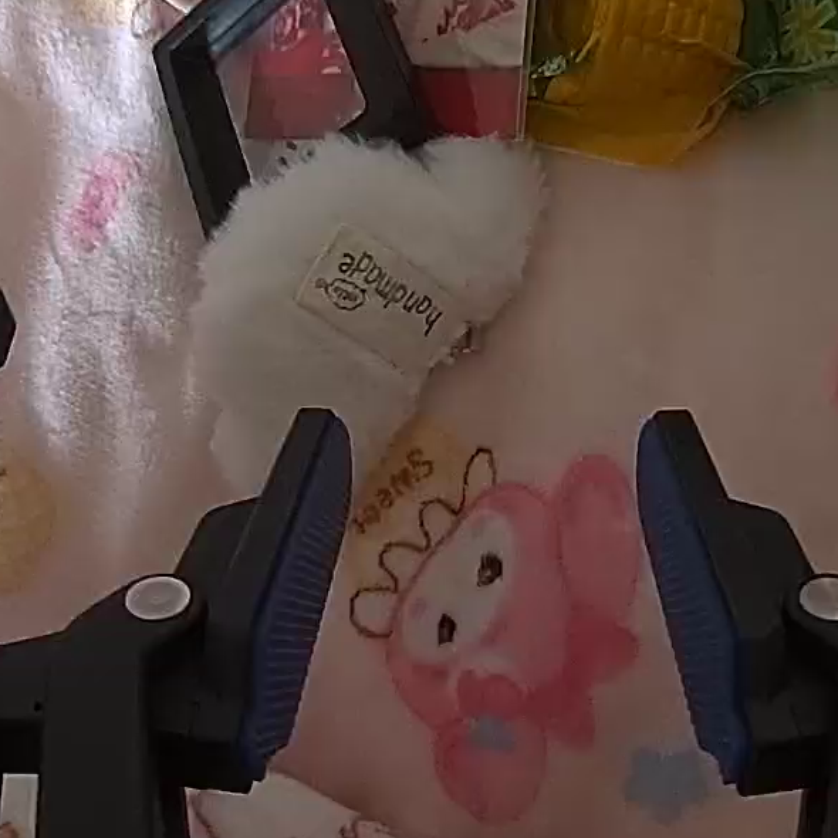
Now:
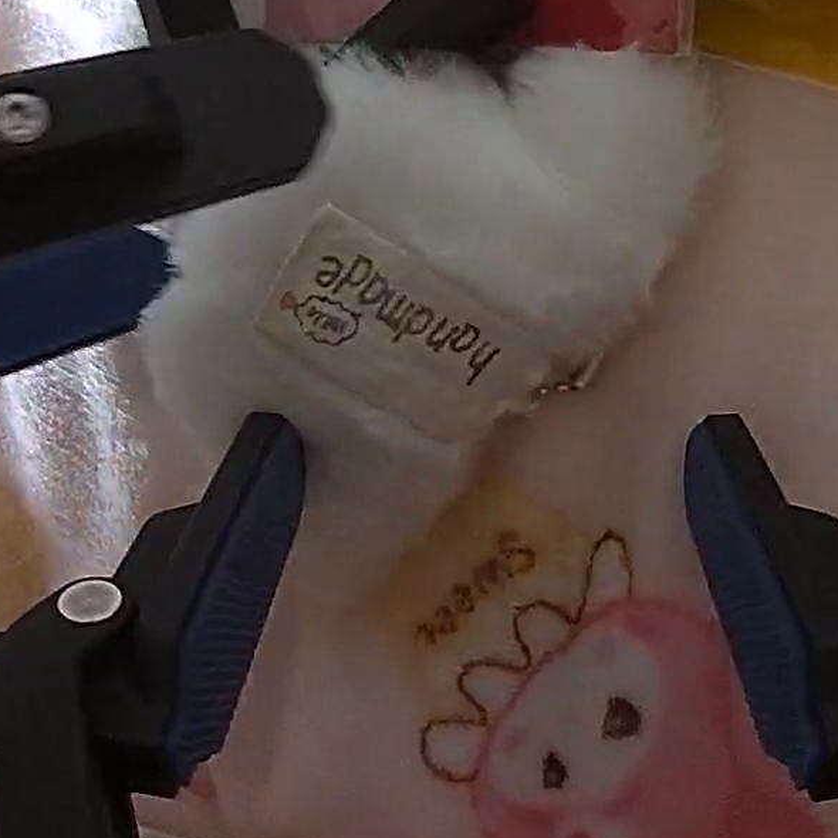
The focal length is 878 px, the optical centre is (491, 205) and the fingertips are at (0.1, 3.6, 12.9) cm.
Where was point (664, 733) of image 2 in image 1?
[519, 576]
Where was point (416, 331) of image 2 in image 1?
[397, 300]
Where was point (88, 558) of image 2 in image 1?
[103, 505]
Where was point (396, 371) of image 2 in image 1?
[384, 327]
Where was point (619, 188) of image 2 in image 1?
[496, 218]
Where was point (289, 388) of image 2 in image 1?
[317, 342]
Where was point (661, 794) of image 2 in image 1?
[520, 623]
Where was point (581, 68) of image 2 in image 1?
[466, 149]
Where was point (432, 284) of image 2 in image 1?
[406, 269]
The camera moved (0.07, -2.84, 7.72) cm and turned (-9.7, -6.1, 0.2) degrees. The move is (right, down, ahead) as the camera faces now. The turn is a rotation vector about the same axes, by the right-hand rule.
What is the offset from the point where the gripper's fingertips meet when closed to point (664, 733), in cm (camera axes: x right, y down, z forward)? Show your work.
Same point in image 1: (519, 576)
Lens distortion: too large to triangulate
Estimated depth ≈ 11.3 cm
Right of the camera ≈ 2.6 cm
Down from the camera ≈ 7.9 cm
From the fingertips = (right, down, depth) - fingertips = (2.6, 7.9, 11.3) - (0.1, 3.6, 12.9) = (2.5, 4.3, -1.6) cm
Would closing now pinch that exact spot? no
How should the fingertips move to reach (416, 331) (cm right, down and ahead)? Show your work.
Same point in image 1: (397, 300)
Lens distortion: small
Corrected for the turn = (397, 300) rotated by (9.7, 6.1, -0.2) degrees = (491, 151)
Parallax in y = 151 - 331 = -180 px
Pixels from centre = 151 - 205 = -54 px
Depth = (focal length · move down - pixels from centre · move ahead) / parallax = (878 · (-2.84) - (-54) · 7.72) / (-180) = (-2493.52 - (-416.88)) / (-180) = -2076.64 / (-180) = 11.5 cm
Right of the camera = (x - centre x) · depth / focal length = (416 - 491) · 11.5 / 878 = -1.0 cm
Down from the camera = (y - centre y) · depth / focal length = (331 - 205) · 11.5 / 878 = 1.7 cm
From the fingertips = (right, down, depth) - fingertips = (-1.0, 1.7, 11.5) - (0.1, 3.6, 12.9) = (-1.1, -1.9, -1.4) cm
Would closing now pinch that exact spot? no
